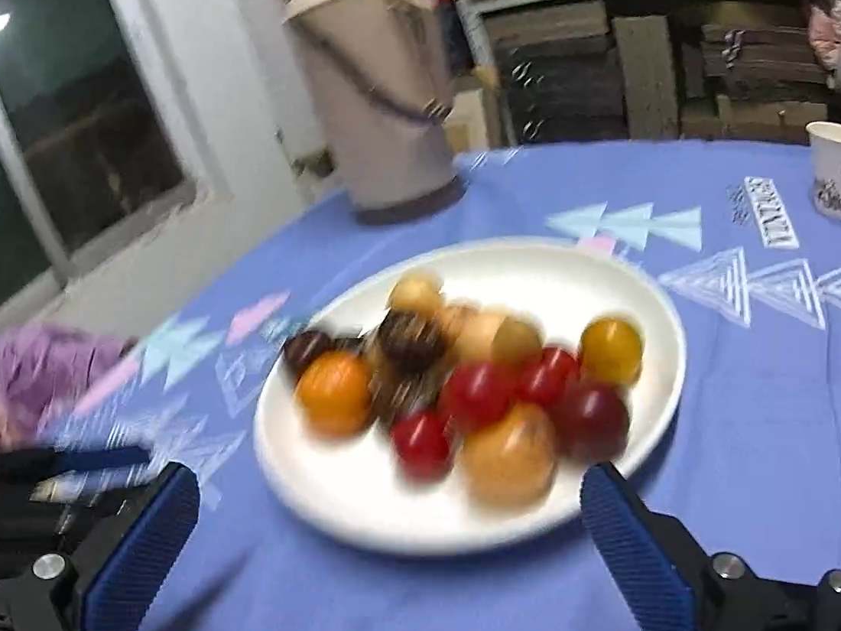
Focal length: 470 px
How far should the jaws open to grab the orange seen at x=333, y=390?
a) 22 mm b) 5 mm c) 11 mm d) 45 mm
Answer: d) 45 mm
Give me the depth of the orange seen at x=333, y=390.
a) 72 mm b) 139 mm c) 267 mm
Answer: c) 267 mm
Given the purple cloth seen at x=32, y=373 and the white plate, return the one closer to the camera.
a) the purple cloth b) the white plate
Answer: b) the white plate
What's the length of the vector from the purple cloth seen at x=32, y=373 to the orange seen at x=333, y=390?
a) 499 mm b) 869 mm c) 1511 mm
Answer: b) 869 mm
